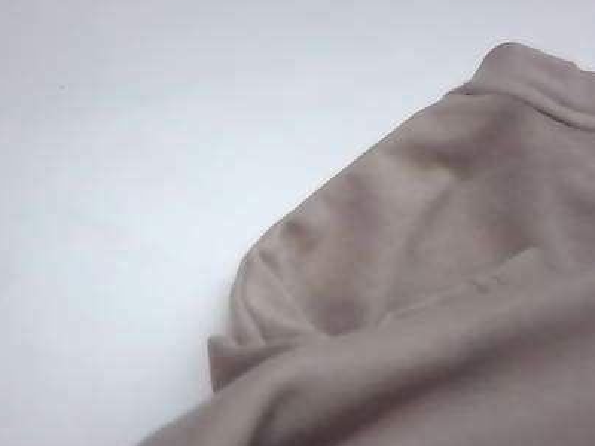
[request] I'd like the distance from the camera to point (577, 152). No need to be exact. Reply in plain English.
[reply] From where the picture was taken, point (577, 152) is about 26 centimeters away.
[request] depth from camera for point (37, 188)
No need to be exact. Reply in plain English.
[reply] By my estimate, point (37, 188) is 22 centimeters from the camera.
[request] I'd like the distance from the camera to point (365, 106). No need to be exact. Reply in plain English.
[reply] By my estimate, point (365, 106) is 26 centimeters from the camera.
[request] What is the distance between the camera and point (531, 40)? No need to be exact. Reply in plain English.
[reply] The photo places point (531, 40) at a depth of 28 centimeters.
